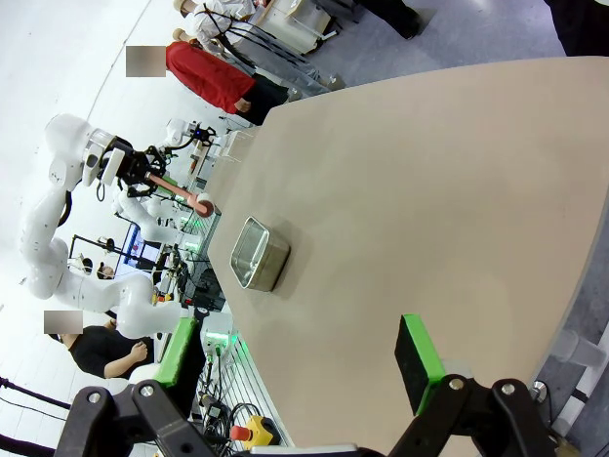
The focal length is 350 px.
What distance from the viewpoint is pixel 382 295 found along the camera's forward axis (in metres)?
0.433

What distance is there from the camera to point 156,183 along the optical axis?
2.467 feet

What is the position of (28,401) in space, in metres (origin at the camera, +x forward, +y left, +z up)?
(2.366, 2.670, -1.663)

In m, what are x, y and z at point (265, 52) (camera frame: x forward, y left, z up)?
(2.849, 0.339, 1.550)

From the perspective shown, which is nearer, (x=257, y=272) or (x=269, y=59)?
(x=257, y=272)

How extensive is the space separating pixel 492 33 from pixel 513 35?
17.0 centimetres

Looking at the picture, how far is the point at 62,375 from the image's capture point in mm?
2852

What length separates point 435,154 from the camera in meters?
0.438

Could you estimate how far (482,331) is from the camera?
296 millimetres

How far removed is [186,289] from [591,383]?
7.076 ft

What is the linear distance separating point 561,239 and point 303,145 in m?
0.669

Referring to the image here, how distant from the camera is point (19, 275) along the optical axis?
11.528 feet

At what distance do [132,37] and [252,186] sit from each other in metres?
4.140

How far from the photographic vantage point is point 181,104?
168.00 inches

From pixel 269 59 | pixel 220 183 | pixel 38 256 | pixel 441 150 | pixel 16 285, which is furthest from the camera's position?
pixel 16 285

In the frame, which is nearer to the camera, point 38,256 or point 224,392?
point 38,256

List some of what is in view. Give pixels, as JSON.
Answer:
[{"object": "roller", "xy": [202, 206]}, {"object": "pan", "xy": [257, 254]}]

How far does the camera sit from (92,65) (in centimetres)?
366.5
